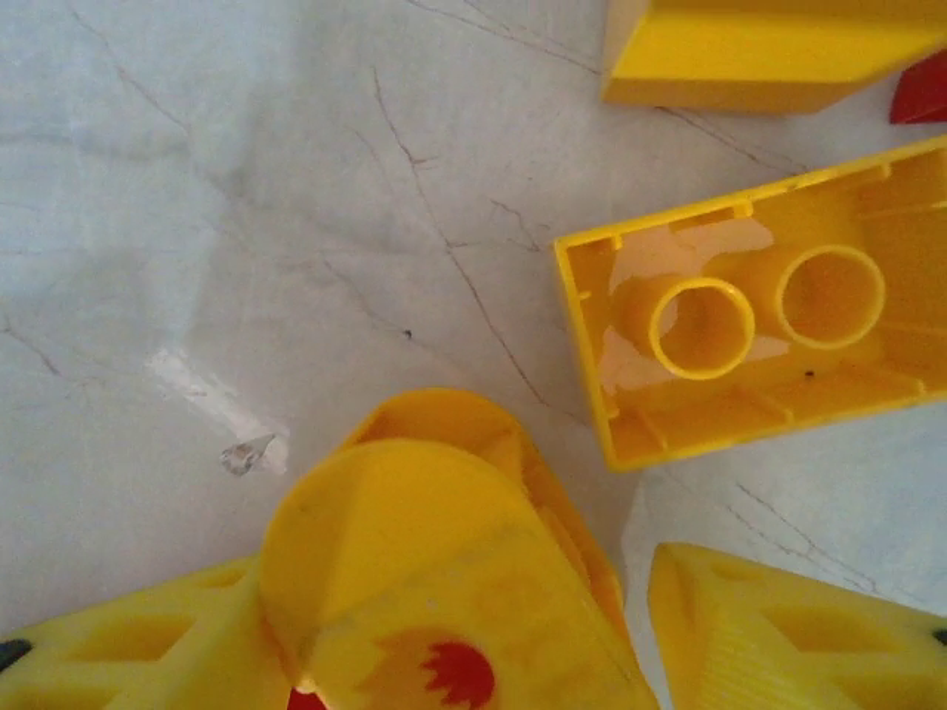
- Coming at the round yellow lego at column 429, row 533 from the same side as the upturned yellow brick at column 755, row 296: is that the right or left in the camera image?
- Right.
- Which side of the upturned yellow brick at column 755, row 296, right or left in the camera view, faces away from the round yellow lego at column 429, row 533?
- Right.
